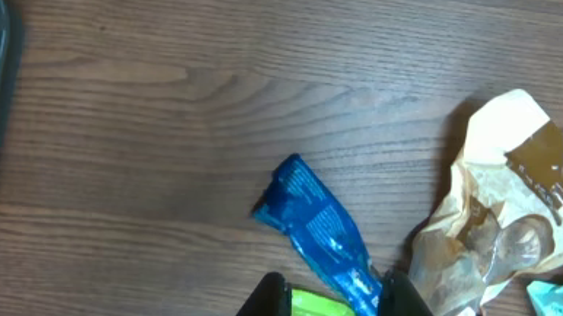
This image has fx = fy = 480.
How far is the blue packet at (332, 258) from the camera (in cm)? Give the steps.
Actual size ~ 4.6 cm
Edges: (315, 273), (360, 236)
Size in pixels = sqrt((360 - 315)**2 + (273 - 236)**2) = 58 px
Distance = focal length * actual size / size in pixels = 480 * 4.6 / 58 = 38.1 cm
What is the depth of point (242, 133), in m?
0.385
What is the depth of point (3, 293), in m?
0.374
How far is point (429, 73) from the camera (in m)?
0.394
